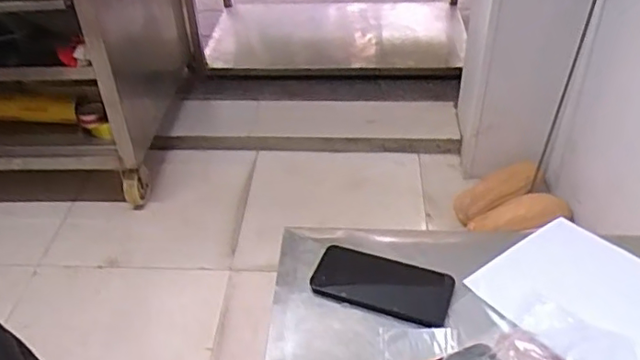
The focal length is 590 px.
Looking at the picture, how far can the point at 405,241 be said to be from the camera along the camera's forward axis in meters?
0.795

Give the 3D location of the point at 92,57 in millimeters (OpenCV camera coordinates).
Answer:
(-630, -340, 1632)

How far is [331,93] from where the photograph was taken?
2.357 metres

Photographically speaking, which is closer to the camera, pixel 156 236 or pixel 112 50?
pixel 156 236

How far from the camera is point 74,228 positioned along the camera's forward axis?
1.941m

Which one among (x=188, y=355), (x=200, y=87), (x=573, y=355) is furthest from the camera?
(x=200, y=87)

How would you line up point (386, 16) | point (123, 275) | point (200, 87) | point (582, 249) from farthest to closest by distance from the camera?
point (386, 16), point (200, 87), point (123, 275), point (582, 249)

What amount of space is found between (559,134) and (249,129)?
1.105 metres

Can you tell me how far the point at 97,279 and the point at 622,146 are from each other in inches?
63.51

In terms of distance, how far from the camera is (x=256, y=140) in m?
2.091

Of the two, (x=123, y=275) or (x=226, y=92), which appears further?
(x=226, y=92)

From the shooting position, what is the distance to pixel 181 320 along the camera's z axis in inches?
62.85

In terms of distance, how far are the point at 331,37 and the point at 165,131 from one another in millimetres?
1056

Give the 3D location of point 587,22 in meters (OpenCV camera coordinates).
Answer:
(0.738, -0.435, 1.628)

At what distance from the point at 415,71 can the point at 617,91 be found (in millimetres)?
873

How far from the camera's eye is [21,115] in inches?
74.64

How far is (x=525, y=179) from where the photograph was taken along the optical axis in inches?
72.94

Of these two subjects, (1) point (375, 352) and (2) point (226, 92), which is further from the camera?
(2) point (226, 92)

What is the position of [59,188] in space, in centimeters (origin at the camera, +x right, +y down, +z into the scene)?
(-85.8, 2.9, 194.0)

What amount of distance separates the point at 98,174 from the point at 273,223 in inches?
23.06

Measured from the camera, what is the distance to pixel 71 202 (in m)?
1.972

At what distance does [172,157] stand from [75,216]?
1.387ft

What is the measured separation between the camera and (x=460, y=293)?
2.220 feet
